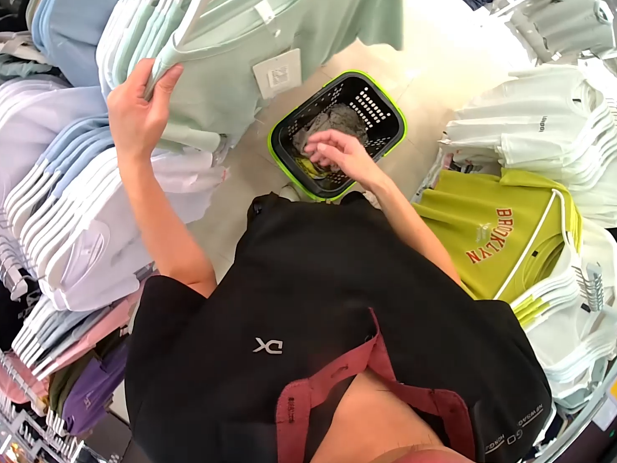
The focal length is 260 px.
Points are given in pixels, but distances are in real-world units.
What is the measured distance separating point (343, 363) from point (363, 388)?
3.3cm

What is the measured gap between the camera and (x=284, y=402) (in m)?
0.130

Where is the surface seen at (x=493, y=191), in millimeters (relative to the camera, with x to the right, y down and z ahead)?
(647, -136, 717)

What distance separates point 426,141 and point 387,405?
1.624 metres

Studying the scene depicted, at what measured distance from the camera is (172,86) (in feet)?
0.650

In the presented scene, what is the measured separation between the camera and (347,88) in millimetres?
1188

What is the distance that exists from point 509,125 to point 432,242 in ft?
2.473

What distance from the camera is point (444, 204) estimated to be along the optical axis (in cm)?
90.8

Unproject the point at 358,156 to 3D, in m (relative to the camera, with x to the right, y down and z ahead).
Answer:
(0.086, -0.127, 0.417)

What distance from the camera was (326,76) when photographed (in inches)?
58.78

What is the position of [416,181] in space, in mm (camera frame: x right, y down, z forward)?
(680, -312, 1491)

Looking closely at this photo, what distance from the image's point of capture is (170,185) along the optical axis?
495mm

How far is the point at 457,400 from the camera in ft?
0.410

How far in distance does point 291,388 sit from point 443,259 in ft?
1.162

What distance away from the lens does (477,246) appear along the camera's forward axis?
678mm

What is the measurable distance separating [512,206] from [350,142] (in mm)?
605

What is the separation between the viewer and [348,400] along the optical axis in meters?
0.164
